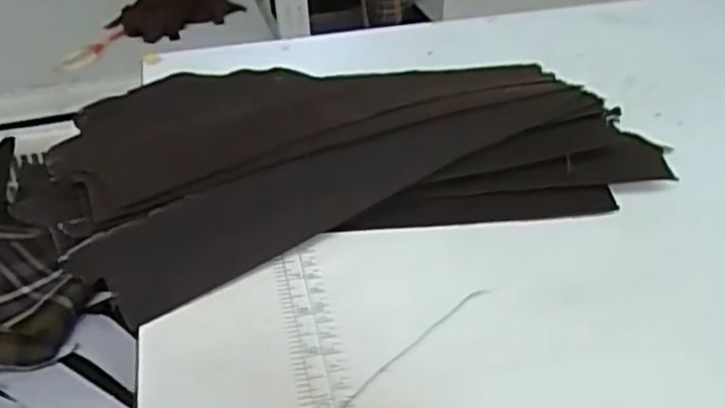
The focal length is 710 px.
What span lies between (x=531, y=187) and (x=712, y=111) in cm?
17.3

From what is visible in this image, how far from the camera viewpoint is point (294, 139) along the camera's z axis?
0.389 meters

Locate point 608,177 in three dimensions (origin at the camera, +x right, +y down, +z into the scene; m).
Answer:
(0.140, -0.015, 0.398)

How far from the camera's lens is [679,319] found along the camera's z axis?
327 mm

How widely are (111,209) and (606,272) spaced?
250 mm

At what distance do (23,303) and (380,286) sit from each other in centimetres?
36.7

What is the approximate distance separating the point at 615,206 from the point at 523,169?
56 millimetres

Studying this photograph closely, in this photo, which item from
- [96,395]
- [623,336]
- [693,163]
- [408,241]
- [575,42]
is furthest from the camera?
[575,42]

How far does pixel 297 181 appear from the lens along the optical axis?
0.380 meters

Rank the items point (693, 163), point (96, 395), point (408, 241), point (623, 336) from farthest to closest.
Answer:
point (96, 395) > point (693, 163) > point (408, 241) > point (623, 336)

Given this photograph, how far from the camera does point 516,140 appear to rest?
39.7cm

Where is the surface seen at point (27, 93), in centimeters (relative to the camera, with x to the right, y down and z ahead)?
(-78.0, -25.7, 168.5)

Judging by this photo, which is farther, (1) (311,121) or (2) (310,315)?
(1) (311,121)

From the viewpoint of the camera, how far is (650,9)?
58.2 cm

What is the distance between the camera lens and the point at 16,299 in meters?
0.579

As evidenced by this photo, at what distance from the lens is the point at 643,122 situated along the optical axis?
0.471 metres

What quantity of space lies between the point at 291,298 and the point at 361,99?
0.435 ft

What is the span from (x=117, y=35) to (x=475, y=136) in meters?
1.676

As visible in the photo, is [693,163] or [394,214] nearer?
[394,214]

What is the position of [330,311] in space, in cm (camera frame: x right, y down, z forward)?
(-1.5, 5.2, 33.9)

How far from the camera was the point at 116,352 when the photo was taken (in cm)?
54.5

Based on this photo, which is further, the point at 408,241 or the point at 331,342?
the point at 408,241

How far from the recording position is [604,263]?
0.362 meters
